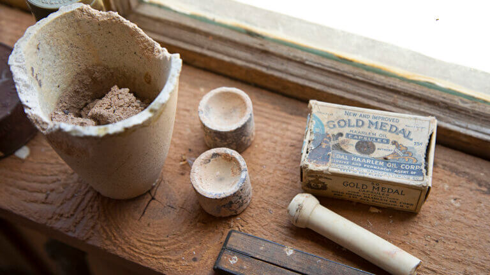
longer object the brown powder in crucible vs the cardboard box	cardboard box
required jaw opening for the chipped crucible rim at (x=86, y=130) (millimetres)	75
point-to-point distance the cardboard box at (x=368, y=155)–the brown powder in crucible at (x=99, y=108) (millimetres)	143
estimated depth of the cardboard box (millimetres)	337
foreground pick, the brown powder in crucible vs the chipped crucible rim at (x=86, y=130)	chipped crucible rim
